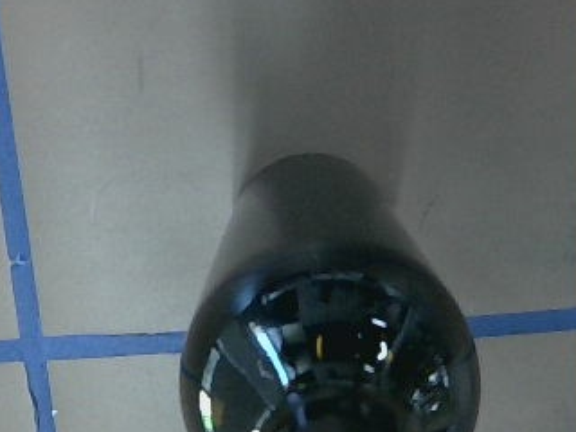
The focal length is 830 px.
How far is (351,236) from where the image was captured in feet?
0.676

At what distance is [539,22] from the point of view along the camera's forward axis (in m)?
0.325

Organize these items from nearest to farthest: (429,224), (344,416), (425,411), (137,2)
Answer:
(344,416) < (425,411) < (137,2) < (429,224)

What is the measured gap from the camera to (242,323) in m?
0.188

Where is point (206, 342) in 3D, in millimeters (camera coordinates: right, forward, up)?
(-19, 193, -29)

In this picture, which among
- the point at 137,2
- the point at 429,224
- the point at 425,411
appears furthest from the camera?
the point at 429,224

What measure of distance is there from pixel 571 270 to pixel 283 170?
131mm

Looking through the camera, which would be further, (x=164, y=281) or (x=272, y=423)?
(x=164, y=281)

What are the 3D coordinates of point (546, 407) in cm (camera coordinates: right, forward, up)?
(11.2, 36.4, -8.4)

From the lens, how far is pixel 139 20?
325 millimetres

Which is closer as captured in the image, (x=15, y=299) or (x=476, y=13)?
(x=476, y=13)

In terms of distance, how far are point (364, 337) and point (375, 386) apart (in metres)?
0.012

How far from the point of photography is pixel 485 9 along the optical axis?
32.4 cm

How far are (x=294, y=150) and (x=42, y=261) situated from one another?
0.116 meters

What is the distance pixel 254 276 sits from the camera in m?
0.194

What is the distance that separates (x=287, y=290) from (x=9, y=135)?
19.3 cm

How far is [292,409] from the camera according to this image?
0.167 m

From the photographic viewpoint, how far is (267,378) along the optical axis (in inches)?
7.09

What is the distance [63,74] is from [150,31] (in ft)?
0.128

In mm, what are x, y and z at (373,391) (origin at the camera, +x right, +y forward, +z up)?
(17, 170, -36)

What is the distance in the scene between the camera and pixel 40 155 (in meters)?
0.339

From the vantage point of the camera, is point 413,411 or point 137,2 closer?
point 413,411
